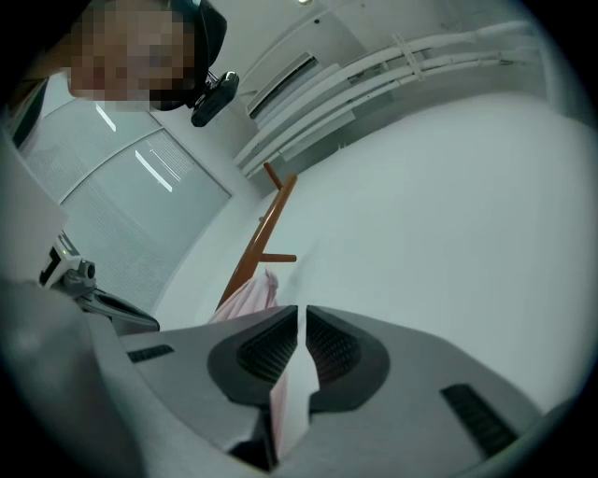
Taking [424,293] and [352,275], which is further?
[352,275]

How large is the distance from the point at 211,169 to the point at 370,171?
1.267 metres

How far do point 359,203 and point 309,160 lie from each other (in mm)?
1131

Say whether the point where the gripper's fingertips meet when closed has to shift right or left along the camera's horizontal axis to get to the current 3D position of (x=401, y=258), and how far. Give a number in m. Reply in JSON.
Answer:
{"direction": "right", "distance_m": 0.255}

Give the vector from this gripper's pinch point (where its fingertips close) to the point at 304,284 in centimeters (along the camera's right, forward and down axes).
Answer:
(1.8, 35.3, 10.7)

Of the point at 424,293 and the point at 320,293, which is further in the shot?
the point at 320,293

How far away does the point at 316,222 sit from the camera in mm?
623

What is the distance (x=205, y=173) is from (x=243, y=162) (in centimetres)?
40.2

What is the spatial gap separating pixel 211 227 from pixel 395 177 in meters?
1.235

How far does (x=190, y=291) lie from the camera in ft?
2.643

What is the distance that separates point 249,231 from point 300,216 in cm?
52.3

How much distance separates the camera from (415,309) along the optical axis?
0.730 ft

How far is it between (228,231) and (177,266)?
1.587 ft

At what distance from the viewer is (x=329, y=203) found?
64.9cm

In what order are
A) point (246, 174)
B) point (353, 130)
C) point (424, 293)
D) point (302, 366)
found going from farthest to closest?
point (246, 174), point (353, 130), point (302, 366), point (424, 293)

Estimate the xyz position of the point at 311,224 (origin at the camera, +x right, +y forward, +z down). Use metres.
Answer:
(0.048, 0.638, -0.055)

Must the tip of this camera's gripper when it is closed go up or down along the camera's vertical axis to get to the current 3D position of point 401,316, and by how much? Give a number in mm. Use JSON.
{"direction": "down", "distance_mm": 113}

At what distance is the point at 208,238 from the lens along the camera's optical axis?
0.998 metres

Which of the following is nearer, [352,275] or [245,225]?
[352,275]

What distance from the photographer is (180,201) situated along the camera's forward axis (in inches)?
34.73

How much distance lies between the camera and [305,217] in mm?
708

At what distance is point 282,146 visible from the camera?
110.1cm

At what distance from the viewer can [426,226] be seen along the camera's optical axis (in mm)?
300

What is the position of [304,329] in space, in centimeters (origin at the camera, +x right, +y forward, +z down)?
(0.9, 35.2, 25.7)

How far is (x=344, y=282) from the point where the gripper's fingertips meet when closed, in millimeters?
303

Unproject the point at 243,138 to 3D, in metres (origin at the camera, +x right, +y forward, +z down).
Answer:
(-0.657, 1.361, -1.121)

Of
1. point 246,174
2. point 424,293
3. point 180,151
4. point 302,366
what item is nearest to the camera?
point 424,293
